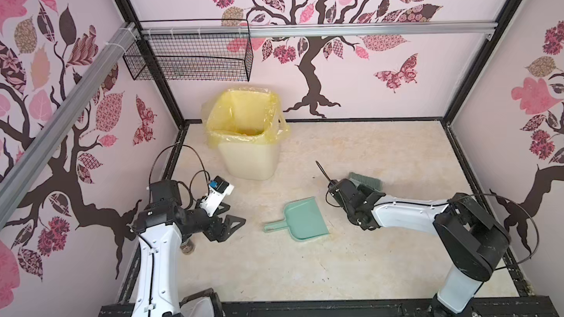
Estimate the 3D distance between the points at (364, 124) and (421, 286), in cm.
65.4
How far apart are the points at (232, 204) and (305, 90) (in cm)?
54.0
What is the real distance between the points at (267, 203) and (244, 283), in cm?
26.3
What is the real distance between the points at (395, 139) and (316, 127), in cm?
33.4
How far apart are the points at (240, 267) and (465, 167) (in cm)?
93.4
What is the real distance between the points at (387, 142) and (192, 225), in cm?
81.9
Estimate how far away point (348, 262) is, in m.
0.86
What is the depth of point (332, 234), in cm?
91.2
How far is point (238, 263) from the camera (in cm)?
86.4
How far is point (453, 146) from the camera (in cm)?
117.5
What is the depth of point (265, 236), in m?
0.91
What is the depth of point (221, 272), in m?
0.85
